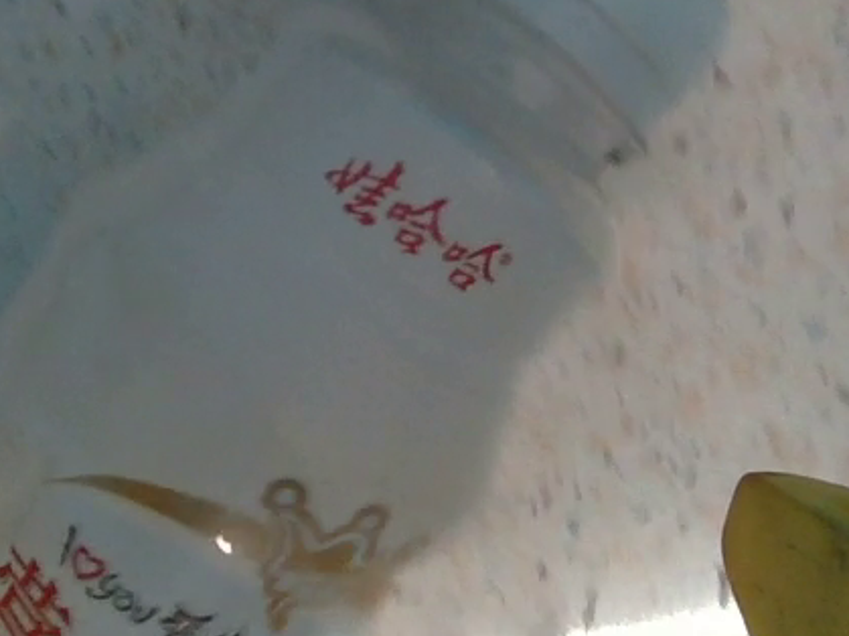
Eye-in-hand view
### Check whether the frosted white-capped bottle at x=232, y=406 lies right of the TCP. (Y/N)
N

